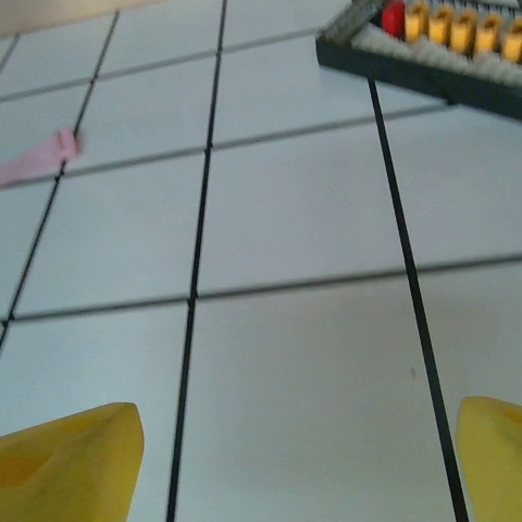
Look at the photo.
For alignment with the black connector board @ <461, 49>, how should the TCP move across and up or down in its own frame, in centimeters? Right: 9.2 cm, up: 7.4 cm.
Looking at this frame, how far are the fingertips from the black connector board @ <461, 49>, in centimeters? 22.4 cm.
